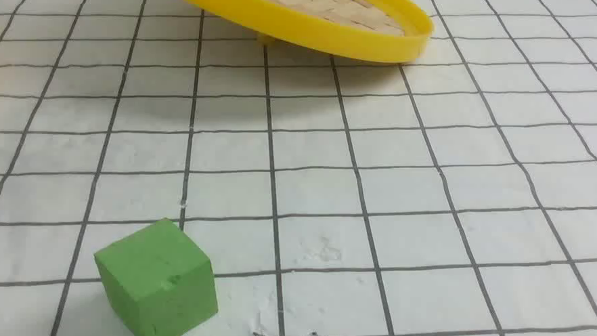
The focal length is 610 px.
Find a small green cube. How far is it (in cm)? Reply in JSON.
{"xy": [158, 290], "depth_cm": 23.6}
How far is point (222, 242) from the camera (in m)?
0.306
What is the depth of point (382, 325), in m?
0.269
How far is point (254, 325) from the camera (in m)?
0.268
